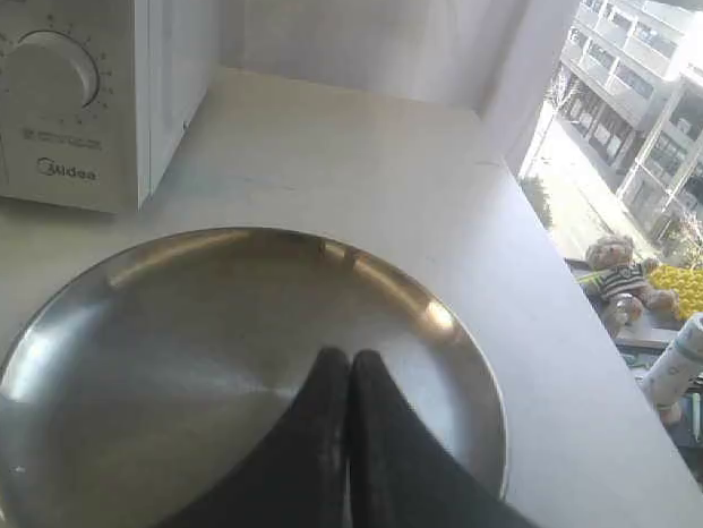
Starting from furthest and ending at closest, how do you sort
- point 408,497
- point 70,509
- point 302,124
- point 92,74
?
point 302,124, point 92,74, point 70,509, point 408,497

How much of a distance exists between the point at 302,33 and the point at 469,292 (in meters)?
0.45

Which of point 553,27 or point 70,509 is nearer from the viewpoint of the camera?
point 70,509

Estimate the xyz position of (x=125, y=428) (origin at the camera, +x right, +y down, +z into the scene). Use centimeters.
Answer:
(-10.8, 7.9, 27.2)

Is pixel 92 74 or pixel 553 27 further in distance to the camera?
pixel 553 27

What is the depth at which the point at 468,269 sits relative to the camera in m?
0.44

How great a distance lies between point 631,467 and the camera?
0.32 metres

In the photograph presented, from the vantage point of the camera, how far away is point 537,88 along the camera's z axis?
2.547 ft

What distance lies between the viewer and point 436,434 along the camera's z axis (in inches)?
11.95

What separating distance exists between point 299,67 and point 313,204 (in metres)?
0.34

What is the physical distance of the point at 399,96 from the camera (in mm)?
772

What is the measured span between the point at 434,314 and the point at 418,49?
489mm

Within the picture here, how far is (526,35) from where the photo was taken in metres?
0.73

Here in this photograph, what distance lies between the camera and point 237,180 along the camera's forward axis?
1.575 ft

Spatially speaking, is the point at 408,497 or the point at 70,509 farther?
the point at 70,509

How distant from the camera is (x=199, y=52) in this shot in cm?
53.0

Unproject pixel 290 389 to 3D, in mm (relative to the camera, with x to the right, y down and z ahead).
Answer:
(-34, 69, 310)

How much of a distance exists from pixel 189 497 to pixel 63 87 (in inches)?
9.17

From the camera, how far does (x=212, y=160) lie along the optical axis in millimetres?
500

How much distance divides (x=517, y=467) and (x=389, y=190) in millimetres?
284

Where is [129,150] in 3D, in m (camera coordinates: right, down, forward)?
(-0.143, -0.073, 0.358)

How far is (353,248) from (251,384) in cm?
13.2

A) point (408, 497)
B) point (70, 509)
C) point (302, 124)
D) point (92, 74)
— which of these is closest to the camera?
point (408, 497)
